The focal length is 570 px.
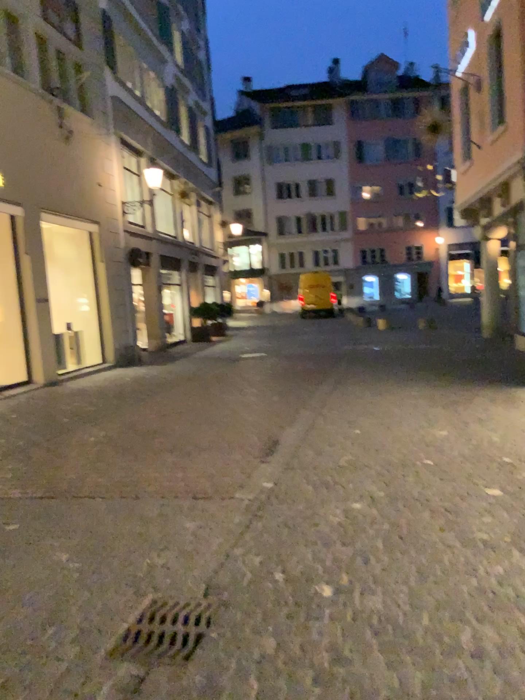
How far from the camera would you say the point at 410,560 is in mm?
2852

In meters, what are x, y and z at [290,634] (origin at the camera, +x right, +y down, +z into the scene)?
(0.12, 1.19, 2.33)

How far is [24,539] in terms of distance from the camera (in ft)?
11.5

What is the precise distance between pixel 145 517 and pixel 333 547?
52.6 inches

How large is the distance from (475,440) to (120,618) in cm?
316

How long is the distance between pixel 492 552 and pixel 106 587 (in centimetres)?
193

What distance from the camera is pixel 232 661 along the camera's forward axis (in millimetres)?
2209

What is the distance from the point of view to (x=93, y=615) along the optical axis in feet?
8.48

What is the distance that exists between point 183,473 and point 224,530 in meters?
1.20

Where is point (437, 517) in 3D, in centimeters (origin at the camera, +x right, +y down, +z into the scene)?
(103, 102, 334)

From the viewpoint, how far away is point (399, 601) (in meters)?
2.47

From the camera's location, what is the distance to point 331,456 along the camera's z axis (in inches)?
183

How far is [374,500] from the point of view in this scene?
3707 millimetres

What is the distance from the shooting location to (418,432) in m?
4.98

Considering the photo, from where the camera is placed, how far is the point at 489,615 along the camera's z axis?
7.58 feet

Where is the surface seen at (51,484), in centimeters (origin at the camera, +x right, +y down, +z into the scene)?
(-168, 113, 458)
